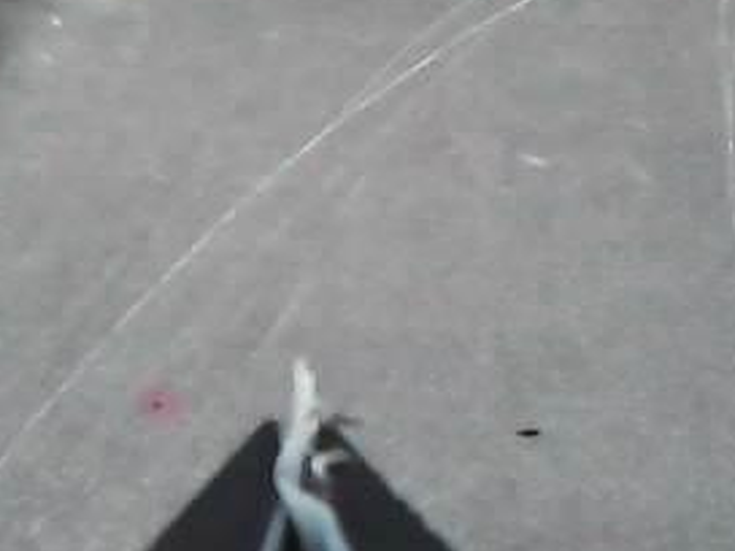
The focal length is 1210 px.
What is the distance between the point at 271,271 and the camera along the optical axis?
33.2 cm

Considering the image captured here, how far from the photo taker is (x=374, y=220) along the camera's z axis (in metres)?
0.353

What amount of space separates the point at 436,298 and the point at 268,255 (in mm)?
49

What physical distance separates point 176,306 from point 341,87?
12.7 cm

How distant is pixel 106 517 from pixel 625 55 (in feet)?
0.873

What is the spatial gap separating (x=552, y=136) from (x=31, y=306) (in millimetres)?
175

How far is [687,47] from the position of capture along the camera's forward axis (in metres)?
0.448

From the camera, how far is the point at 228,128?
0.389m

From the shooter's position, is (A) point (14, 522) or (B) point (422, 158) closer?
(A) point (14, 522)

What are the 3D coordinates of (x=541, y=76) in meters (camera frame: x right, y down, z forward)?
(0.061, -0.069, 0.424)

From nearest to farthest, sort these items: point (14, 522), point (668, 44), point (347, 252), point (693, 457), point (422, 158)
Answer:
point (14, 522) → point (693, 457) → point (347, 252) → point (422, 158) → point (668, 44)

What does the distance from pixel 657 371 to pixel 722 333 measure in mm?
25

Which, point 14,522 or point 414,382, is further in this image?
point 414,382

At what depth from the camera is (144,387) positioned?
0.963ft

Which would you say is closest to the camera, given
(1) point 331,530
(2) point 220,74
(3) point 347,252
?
(1) point 331,530

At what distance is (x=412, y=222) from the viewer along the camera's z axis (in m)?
0.353

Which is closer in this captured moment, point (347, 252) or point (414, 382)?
point (414, 382)

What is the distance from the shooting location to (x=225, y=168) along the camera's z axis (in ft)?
1.214

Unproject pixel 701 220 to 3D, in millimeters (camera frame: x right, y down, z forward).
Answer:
(97, -16, 361)

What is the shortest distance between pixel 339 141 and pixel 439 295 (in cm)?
8.0

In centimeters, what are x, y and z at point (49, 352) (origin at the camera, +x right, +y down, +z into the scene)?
(-7.9, 1.9, 30.2)

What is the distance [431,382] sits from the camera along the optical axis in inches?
11.86

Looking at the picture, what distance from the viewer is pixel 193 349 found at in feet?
1.001
